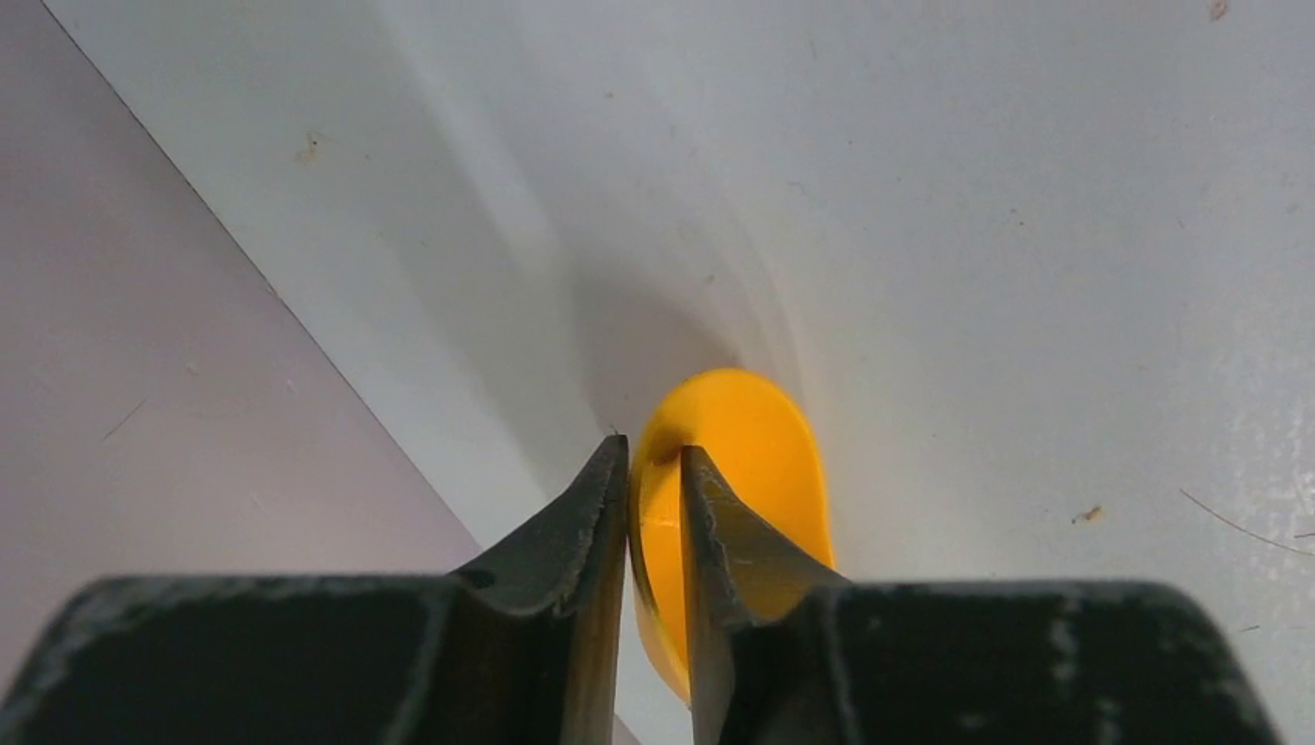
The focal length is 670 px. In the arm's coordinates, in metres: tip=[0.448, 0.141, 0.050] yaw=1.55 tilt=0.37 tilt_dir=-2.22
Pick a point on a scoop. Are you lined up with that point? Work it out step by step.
Scoop: at (728, 412)
Spot straight below the gripper: (660, 432)
Error right in the image ~ 0.013 m
Error up in the image ~ -0.003 m
Image right, in the arm's axes = (cos(yaw), sin(yaw)) = (cos(1.55), sin(1.55)) = (0.021, 1.000)
Image up, in the arm's axes = (-sin(yaw), cos(yaw)) = (-1.000, 0.021)
Move = error right * image right + error up * image up = 0.013 * (0.021, 1.000) + (-0.003) * (-1.000, 0.021) = (0.003, 0.013) m
Target = tip + move = (0.448, 0.141) + (0.003, 0.013) = (0.451, 0.154) m
Length of the move = sqrt(0.003**2 + 0.013**2) = 0.013 m
Lined up (within 0.02 m)? 0.013 < 0.02, so yes
